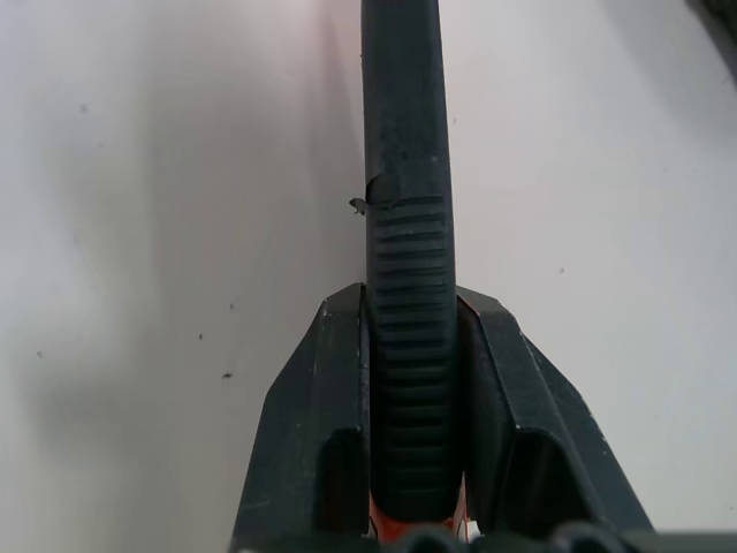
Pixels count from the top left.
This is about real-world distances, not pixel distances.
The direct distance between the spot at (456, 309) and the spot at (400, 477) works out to 2.9 cm.
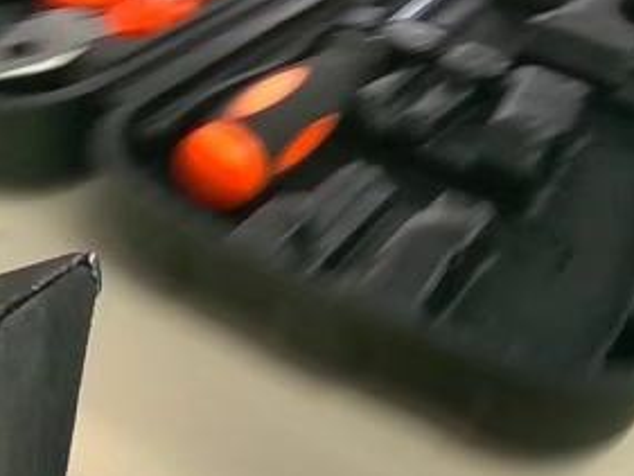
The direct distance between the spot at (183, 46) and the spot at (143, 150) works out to 3.9 cm.
